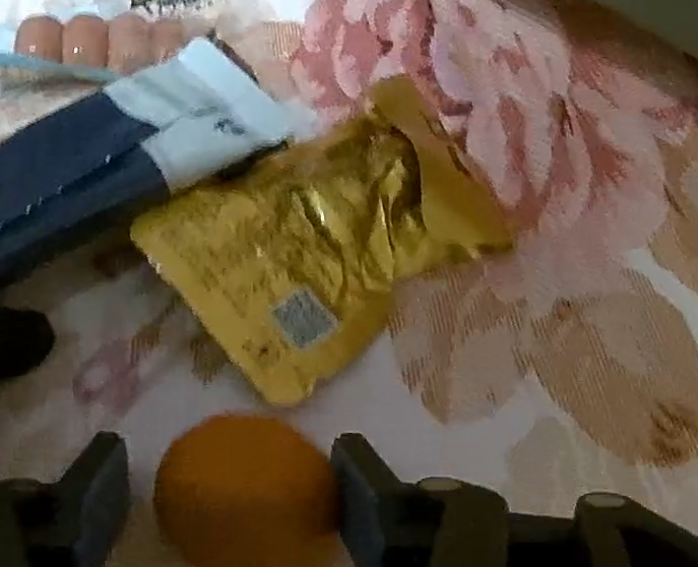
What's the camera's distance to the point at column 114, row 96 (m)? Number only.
0.185
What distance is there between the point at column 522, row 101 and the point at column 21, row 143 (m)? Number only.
0.143
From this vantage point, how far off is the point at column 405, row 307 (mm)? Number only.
194
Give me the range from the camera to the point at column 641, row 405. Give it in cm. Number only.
17.8
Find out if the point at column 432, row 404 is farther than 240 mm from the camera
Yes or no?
no
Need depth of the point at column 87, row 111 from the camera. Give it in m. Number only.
0.181
